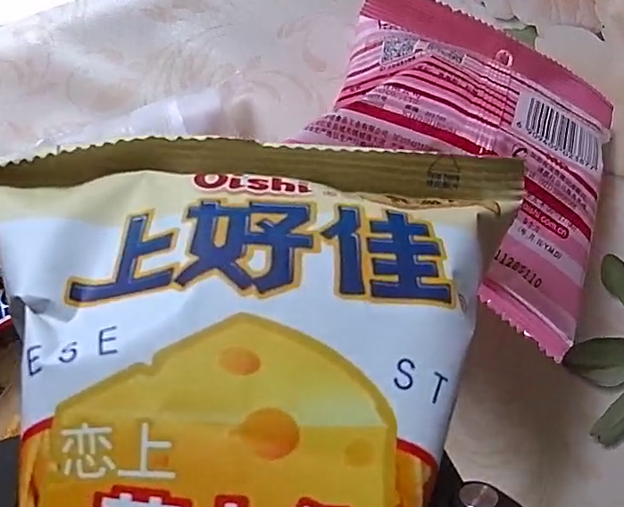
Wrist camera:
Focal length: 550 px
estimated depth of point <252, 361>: 7.2 centimetres.
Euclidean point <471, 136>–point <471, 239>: 7.4 centimetres.
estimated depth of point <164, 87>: 21.6 centimetres.
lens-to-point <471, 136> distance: 15.4 centimetres.
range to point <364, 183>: 9.8 centimetres.
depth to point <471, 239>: 9.0 centimetres.
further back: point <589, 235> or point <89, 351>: Point <589, 235>.
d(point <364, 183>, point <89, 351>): 5.5 centimetres.
